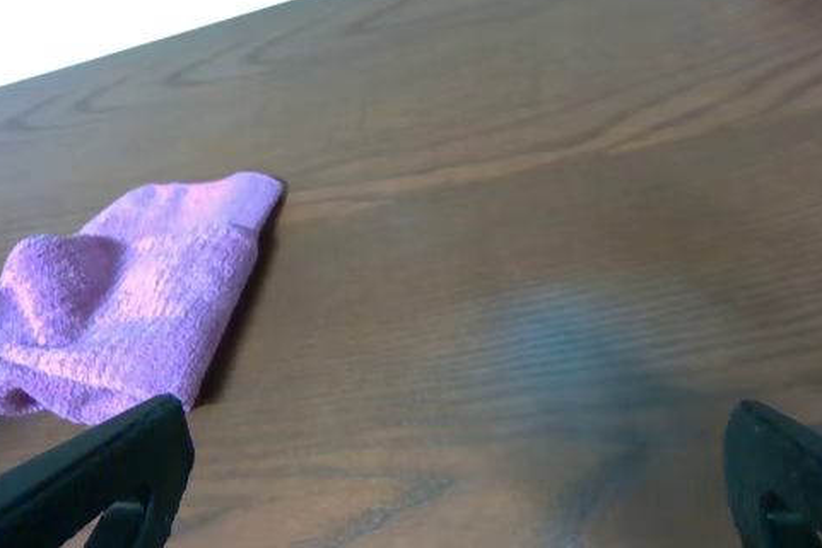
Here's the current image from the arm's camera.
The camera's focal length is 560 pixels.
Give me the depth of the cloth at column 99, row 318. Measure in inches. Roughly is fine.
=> 13
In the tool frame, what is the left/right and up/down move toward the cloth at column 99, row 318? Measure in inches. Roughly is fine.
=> left by 8, down by 4
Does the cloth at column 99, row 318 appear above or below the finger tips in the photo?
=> above
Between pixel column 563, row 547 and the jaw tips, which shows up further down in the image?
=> pixel column 563, row 547
